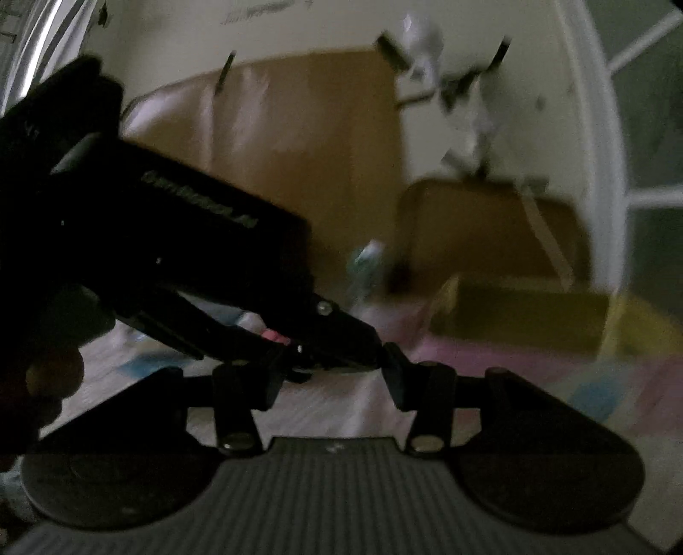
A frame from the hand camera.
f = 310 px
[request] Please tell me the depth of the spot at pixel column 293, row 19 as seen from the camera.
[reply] about 21.9 in
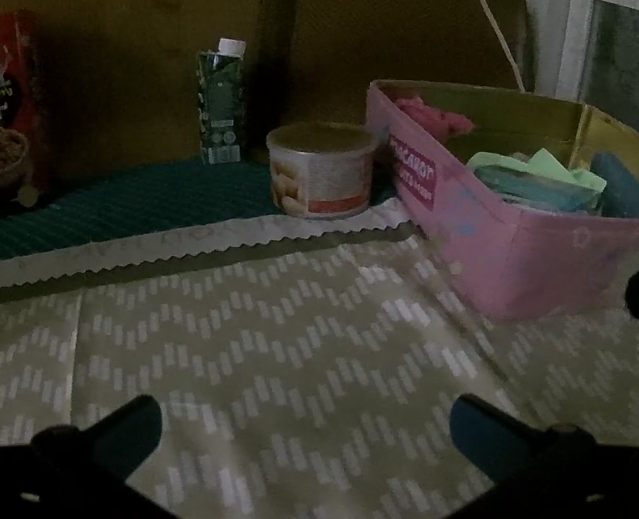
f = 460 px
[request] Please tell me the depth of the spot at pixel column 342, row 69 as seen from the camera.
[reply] about 19.7 in
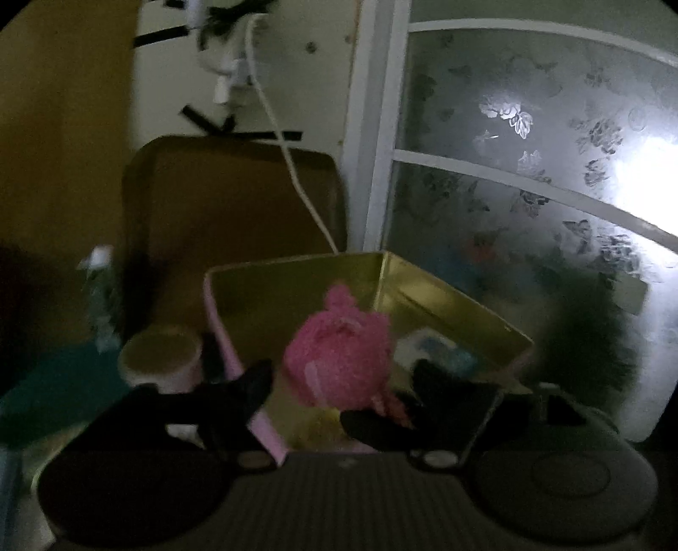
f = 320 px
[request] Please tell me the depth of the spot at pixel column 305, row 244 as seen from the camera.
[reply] about 20.6 in
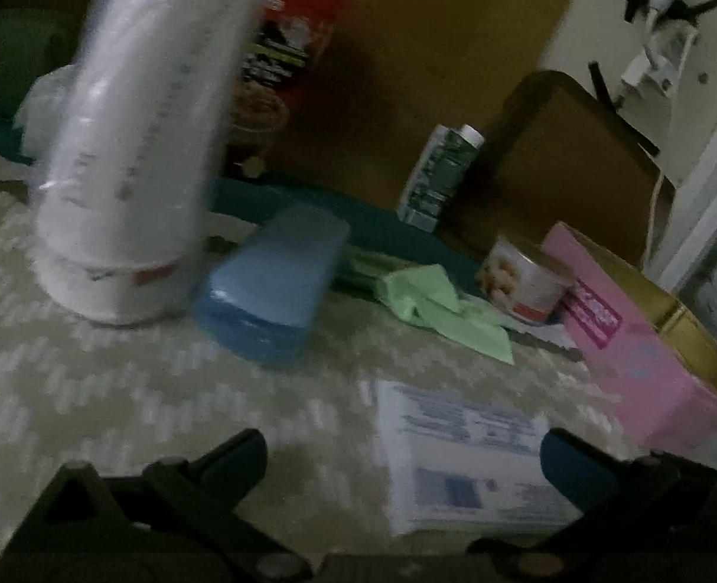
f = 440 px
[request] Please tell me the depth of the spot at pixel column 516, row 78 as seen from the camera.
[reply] about 18.4 in
